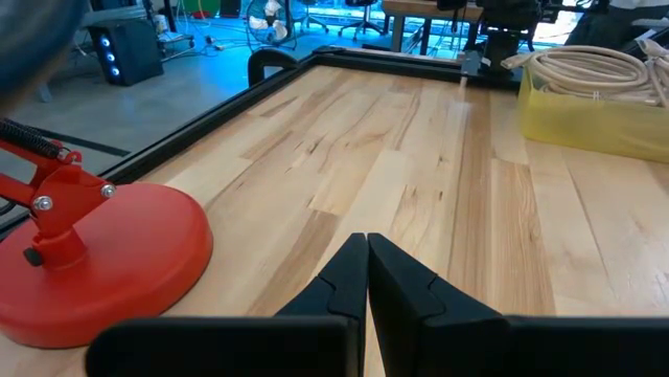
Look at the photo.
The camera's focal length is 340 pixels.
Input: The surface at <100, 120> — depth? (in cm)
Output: 247.5 cm.
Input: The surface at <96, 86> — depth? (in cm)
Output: 306.9 cm.
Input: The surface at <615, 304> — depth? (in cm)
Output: 24.6 cm.
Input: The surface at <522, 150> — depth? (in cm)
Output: 44.2 cm.
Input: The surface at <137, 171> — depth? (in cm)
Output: 36.4 cm.
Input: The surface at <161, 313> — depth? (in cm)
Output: 23.0 cm.
